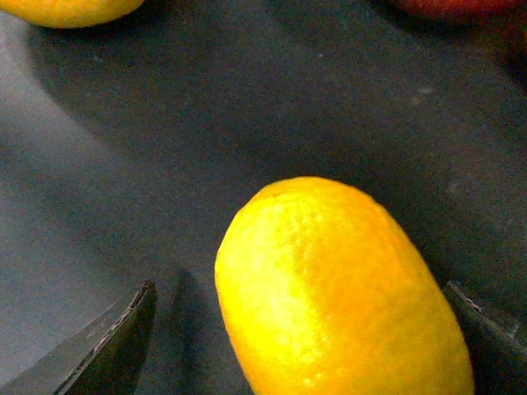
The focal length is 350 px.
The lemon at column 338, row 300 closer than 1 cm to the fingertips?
no
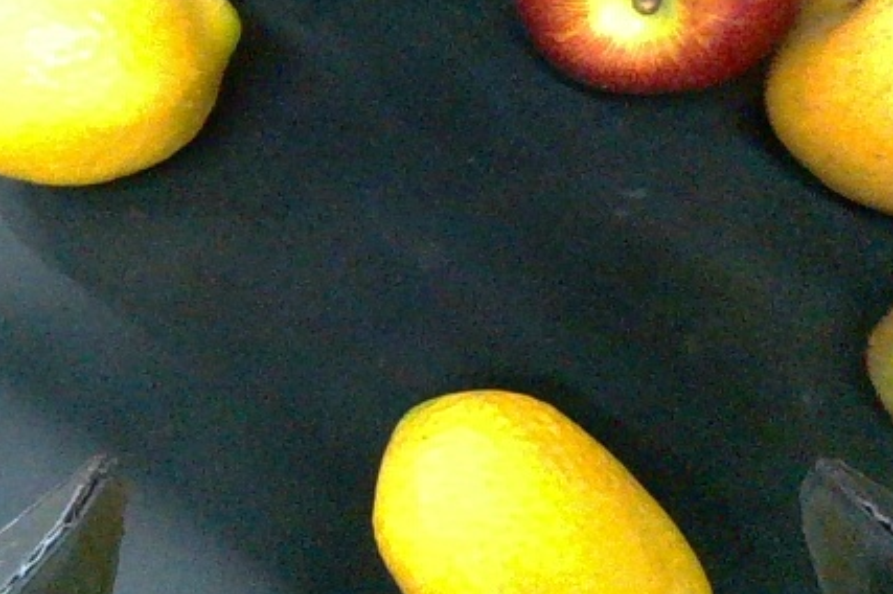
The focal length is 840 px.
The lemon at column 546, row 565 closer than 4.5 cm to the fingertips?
no
